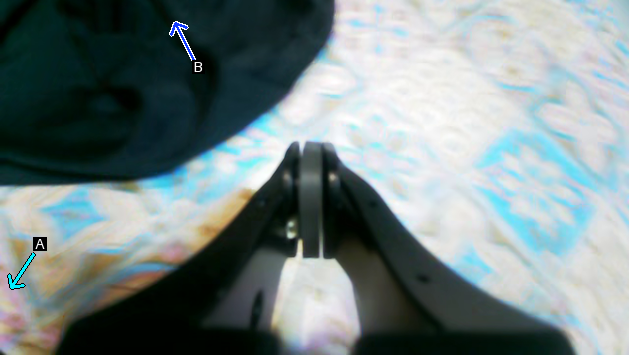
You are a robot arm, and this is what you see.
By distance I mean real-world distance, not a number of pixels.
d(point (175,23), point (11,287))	186 mm
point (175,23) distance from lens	193 mm
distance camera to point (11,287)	136 mm
